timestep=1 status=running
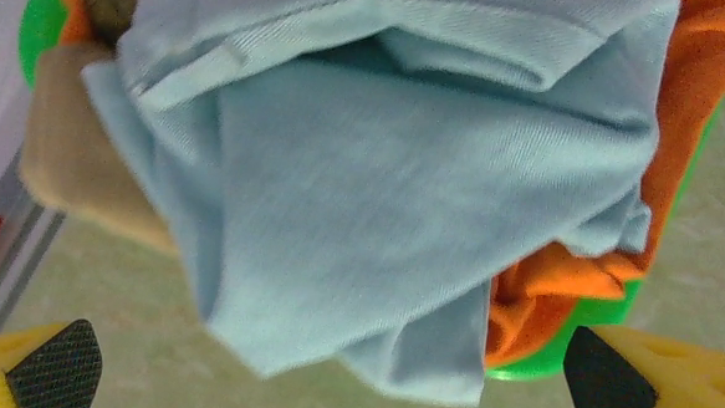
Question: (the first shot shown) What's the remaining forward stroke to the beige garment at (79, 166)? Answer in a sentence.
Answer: The forward distance from the fingertips along the approach axis to the beige garment at (79, 166) is 12.6 cm.

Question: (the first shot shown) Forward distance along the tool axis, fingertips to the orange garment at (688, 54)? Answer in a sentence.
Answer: Along the gripper's pointing direction, the orange garment at (688, 54) lies ahead of the fingertips by 19.3 cm.

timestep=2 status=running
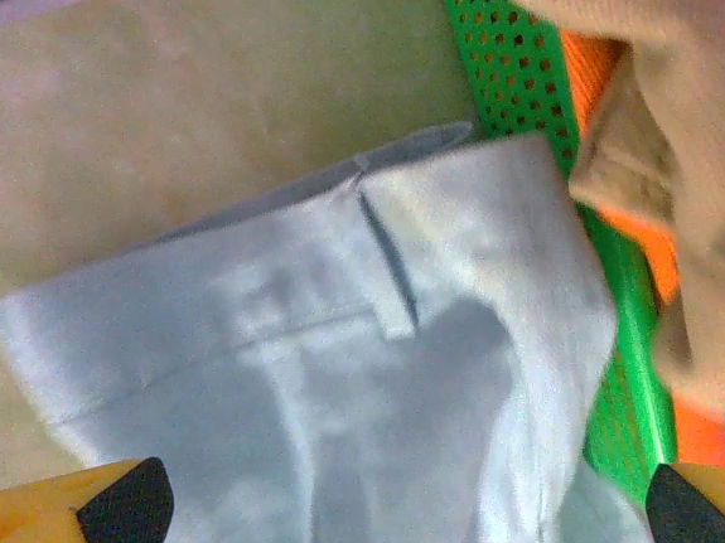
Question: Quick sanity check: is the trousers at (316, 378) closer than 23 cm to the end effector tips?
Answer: Yes.

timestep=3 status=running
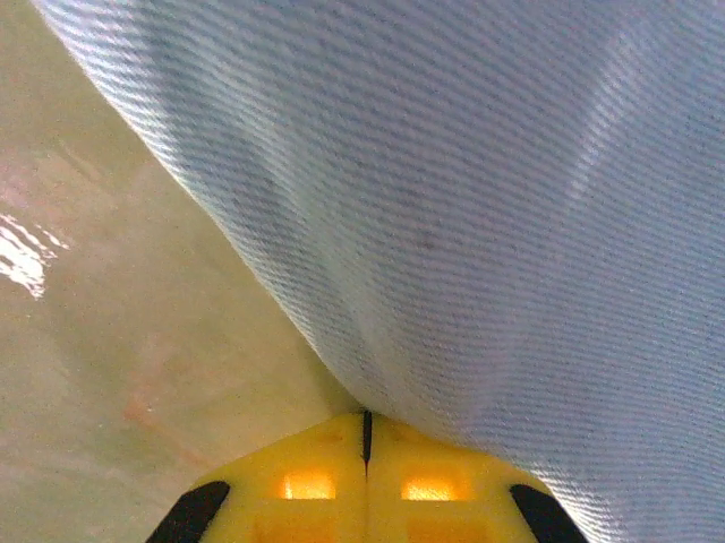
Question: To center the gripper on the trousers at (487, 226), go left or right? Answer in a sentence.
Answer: In the photo, the trousers at (487, 226) are found to the right of the gripper.

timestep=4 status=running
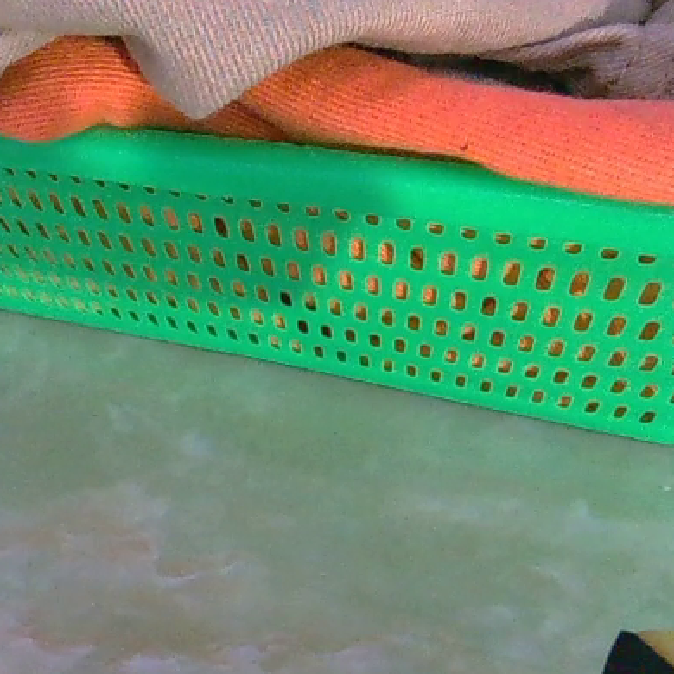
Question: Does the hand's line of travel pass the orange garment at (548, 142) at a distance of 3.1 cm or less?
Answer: No.

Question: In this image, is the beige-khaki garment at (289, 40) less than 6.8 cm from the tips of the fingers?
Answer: No.

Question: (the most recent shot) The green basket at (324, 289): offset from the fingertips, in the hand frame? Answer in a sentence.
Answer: Measured from the fingertips in the gripper frame, the green basket at (324, 289) lies 1.1 cm to the right, 1.2 cm up and 10.6 cm forward.

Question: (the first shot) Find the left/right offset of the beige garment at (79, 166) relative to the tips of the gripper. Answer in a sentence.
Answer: Lining my fingers up with the beige garment at (79, 166) takes a sideways move of 11.9 cm to the left.

